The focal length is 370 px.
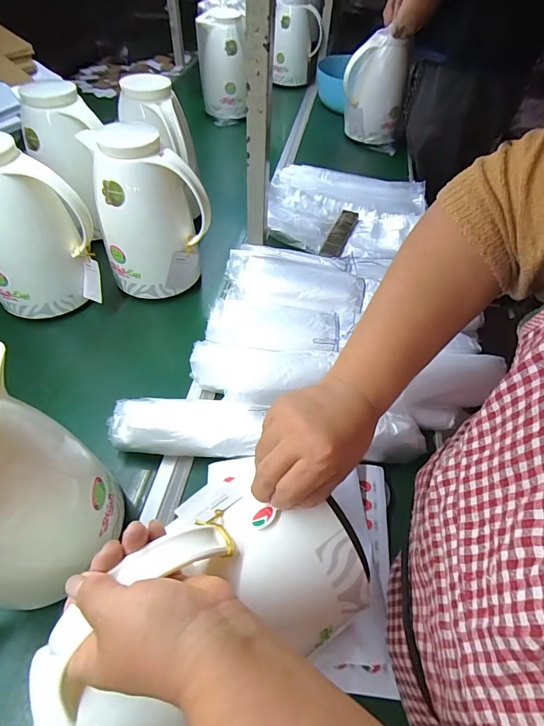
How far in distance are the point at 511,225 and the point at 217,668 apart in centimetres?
33.4

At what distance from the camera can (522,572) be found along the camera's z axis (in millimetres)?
181

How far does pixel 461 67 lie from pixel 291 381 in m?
1.01

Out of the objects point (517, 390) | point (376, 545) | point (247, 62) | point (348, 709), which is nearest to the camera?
point (348, 709)

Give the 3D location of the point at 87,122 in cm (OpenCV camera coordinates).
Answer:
(-31.5, -41.1, 63.5)

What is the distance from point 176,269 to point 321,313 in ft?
0.90

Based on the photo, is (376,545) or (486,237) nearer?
(486,237)

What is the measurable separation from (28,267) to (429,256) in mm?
576

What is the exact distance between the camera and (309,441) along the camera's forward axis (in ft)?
0.84

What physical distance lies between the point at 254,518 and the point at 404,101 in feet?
3.96

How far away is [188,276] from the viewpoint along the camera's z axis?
667mm

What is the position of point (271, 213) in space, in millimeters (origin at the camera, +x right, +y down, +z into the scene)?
(-2, -319, 794)

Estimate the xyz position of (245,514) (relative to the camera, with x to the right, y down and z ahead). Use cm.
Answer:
(-2.2, 12.4, 30.5)

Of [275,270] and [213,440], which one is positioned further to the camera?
[275,270]

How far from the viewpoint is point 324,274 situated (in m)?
0.58

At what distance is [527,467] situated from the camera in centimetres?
20.7

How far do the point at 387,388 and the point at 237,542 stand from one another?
16.8 cm

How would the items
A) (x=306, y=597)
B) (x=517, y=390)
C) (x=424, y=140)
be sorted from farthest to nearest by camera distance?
(x=424, y=140)
(x=306, y=597)
(x=517, y=390)

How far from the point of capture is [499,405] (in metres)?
0.24

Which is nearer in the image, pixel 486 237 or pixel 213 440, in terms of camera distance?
pixel 486 237

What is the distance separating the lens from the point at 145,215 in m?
0.57

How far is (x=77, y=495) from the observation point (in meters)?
0.37

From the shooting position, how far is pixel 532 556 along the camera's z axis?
0.591 ft
